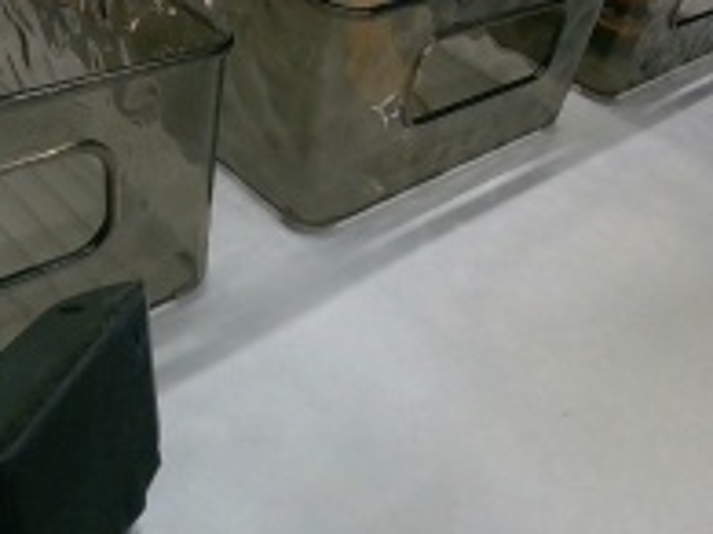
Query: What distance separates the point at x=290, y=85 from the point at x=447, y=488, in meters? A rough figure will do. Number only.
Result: 0.12
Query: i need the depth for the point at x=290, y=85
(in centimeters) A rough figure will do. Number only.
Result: 23
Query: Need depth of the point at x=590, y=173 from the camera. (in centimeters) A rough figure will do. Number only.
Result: 32
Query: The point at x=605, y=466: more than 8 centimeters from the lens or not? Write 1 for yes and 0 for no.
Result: 1
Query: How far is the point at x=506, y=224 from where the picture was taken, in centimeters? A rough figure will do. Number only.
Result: 28
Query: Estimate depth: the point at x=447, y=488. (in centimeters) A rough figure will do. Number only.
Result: 19
